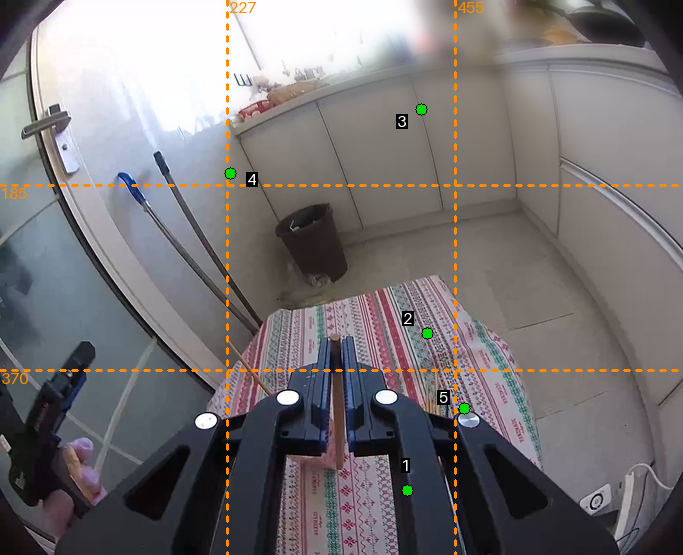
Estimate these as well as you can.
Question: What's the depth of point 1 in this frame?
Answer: Maybe 4.0 centimeters.

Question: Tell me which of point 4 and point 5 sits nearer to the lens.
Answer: Point 5 is closer.

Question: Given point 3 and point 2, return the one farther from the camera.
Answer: My answer is point 3.

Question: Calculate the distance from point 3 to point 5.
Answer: Approximately 106.2 centimeters.

